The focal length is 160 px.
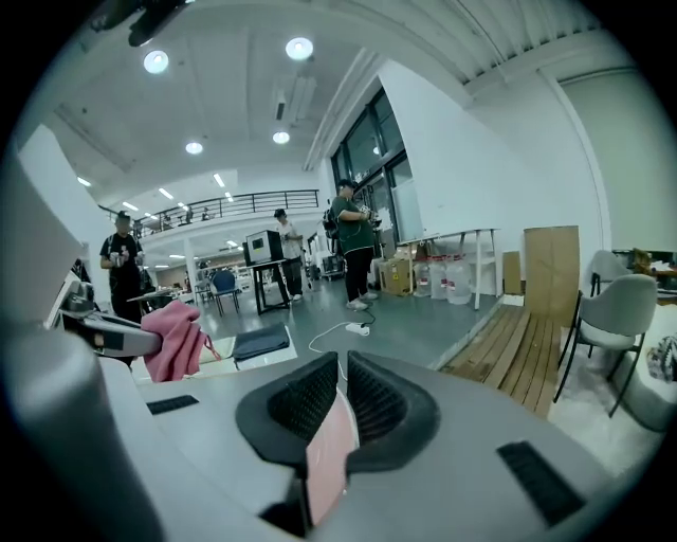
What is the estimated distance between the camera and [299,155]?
16.952 ft

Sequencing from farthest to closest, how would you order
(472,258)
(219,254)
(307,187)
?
1. (307,187)
2. (219,254)
3. (472,258)

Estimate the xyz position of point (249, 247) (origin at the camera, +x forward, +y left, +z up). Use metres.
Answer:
(2.233, 1.430, 0.420)

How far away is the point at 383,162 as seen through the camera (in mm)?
3097

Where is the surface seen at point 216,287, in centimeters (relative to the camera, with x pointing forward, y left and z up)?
(246.1, 228.0, -22.7)

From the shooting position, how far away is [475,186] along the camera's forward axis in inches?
59.93

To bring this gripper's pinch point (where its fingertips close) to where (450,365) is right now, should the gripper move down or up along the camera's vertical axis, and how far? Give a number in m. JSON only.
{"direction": "down", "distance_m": 0.525}

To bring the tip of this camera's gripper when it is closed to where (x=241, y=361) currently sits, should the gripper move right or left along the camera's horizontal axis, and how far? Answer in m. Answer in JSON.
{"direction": "left", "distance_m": 0.229}

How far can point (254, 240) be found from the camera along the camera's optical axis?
219.5cm

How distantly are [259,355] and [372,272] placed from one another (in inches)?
98.85

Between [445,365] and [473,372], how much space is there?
17.8 cm

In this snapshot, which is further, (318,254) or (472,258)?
(318,254)

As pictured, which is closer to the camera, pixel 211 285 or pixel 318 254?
pixel 211 285

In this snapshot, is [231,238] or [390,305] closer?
[390,305]

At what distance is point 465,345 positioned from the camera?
0.966 m

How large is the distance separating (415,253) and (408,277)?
15.26 inches

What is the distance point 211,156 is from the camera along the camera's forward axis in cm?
382.9

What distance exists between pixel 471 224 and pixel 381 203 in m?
2.269

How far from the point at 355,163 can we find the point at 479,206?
3.889m

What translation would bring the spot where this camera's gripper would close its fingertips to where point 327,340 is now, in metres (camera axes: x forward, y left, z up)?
(1.201, 0.127, -0.503)

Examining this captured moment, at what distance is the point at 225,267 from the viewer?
5074 mm

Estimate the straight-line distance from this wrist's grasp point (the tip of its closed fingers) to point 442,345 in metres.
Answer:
1.151

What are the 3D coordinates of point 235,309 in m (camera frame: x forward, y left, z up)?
(2.764, 2.096, -0.678)

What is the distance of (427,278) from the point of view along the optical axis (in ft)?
6.302

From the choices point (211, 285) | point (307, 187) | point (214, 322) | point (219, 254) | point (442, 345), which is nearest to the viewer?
point (442, 345)

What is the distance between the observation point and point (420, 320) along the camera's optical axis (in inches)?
53.72

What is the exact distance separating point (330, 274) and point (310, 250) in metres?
2.677
